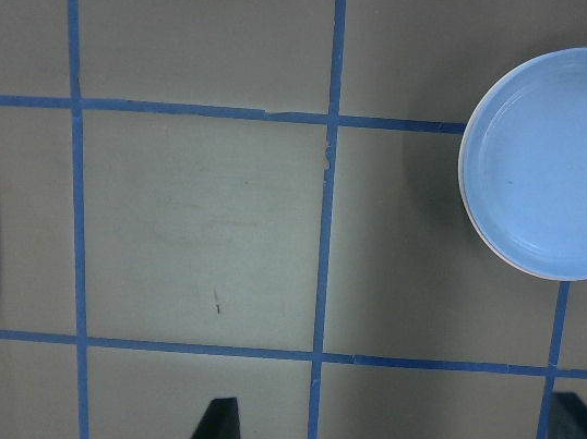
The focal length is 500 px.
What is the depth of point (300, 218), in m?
0.50
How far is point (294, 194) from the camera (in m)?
0.49
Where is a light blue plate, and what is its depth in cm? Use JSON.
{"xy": [577, 151], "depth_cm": 47.8}
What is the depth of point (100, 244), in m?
0.50
